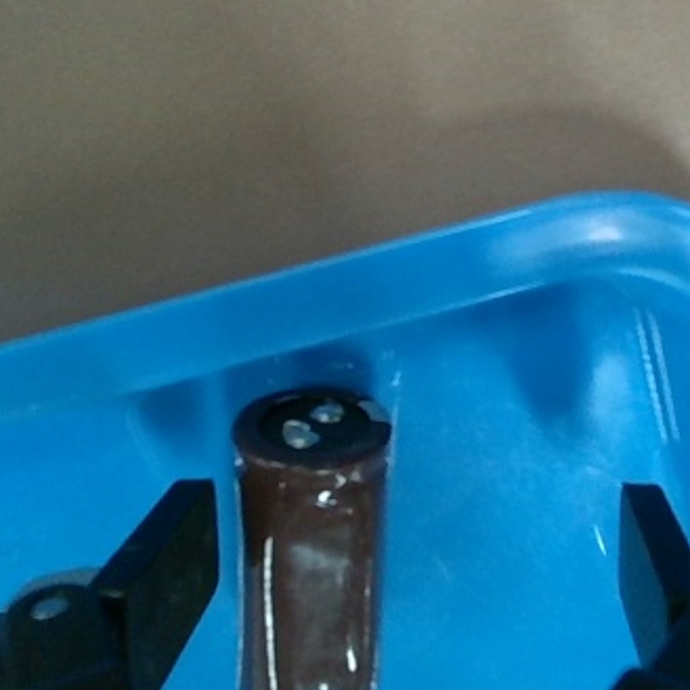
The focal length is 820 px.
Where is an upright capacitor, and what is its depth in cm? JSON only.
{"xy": [307, 561], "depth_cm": 14.8}
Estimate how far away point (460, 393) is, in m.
0.169
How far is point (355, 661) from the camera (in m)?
0.159
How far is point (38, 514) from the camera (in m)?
0.173
